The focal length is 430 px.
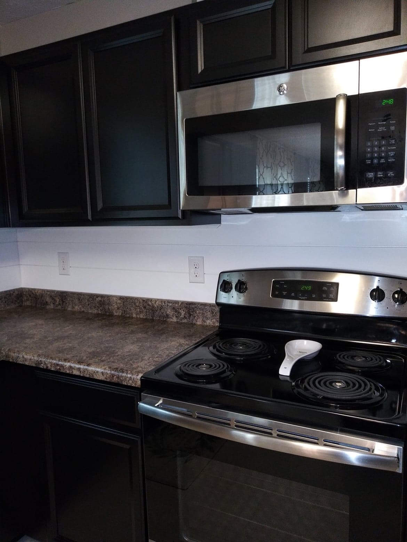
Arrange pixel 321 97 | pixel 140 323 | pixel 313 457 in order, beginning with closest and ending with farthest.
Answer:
pixel 313 457
pixel 321 97
pixel 140 323

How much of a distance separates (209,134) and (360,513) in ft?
3.79

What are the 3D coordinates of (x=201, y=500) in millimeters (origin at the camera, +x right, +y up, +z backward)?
(-4, -654, -1210)

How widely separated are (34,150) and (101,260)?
0.58m

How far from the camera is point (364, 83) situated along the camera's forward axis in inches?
45.9

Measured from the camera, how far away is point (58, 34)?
1.98 meters

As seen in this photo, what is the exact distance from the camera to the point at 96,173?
1696 mm

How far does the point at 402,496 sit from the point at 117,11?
6.65 feet

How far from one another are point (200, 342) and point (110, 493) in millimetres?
584

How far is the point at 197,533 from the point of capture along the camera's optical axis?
123cm

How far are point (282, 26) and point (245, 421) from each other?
3.79 feet

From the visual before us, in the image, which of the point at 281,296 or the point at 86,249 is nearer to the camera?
the point at 281,296

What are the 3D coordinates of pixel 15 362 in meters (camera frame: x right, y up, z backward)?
(-0.67, -0.33, -1.53)

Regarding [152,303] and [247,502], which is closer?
[247,502]

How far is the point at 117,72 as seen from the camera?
1596 mm

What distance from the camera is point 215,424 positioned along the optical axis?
44.8 inches

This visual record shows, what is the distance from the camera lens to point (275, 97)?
1293 mm

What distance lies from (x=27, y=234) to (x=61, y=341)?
92 cm

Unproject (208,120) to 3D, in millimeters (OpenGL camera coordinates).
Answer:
(17, 499, -1406)

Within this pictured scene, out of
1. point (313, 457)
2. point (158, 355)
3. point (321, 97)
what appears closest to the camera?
point (313, 457)

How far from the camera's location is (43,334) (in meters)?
1.72

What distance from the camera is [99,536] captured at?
4.90 ft

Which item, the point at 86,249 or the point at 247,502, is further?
the point at 86,249
